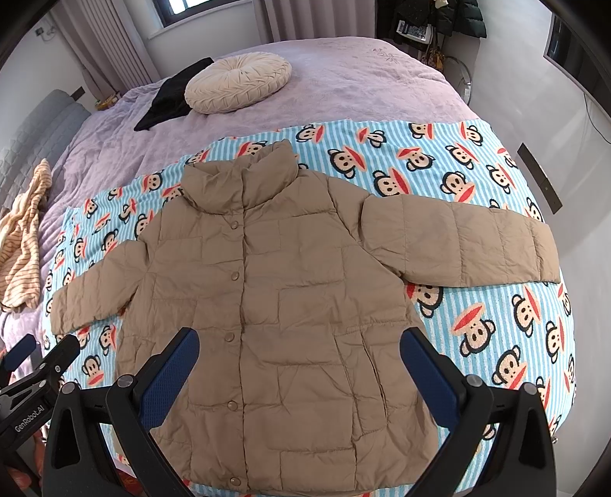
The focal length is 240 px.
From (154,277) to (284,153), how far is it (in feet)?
1.156

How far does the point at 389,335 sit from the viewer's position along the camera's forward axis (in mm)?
305

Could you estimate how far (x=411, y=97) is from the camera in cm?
58.6

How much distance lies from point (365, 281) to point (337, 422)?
0.207 meters

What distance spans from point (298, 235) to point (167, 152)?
0.551 meters

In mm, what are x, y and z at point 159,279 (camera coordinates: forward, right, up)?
(399, -286, -57)

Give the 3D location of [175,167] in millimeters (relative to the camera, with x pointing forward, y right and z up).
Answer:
(541, -345, 220)

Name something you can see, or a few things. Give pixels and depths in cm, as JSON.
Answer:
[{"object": "tan quilted puffer jacket", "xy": [274, 308], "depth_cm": 34.8}, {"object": "blue striped monkey-print blanket", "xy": [479, 308], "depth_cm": 31.4}]

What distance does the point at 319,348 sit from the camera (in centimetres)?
30.7

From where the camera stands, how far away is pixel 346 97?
1.985ft

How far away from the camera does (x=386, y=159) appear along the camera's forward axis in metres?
0.474

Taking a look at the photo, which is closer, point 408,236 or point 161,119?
point 408,236

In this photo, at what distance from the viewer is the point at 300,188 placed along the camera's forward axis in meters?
0.423

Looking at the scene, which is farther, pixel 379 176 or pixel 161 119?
pixel 161 119

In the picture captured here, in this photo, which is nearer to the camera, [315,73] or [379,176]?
[379,176]

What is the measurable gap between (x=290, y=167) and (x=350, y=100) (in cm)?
37.1

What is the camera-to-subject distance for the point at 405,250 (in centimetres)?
36.0

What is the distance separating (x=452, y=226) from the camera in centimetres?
36.4
